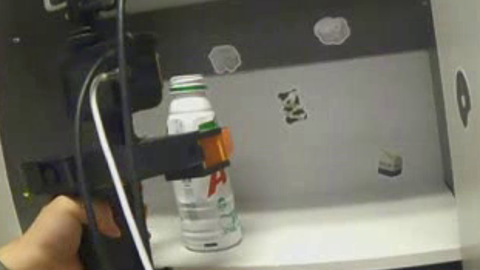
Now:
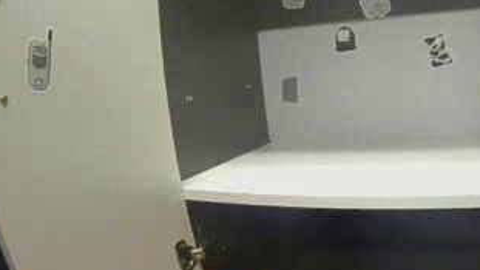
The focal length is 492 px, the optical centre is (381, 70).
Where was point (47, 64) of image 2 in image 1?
out of view
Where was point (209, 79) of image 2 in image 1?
[50, 141]
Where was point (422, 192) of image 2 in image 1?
[273, 262]
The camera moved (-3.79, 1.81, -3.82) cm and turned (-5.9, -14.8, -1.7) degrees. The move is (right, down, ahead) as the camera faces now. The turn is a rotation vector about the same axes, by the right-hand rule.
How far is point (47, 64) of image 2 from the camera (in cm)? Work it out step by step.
Match in image 1: out of view, so can't triangulate
Depth by eye ≈ 37.6 cm
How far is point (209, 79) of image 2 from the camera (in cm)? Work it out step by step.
Match in image 1: (50, 141)
Lens distortion: too large to triangulate
Depth by eye ≈ 70.1 cm
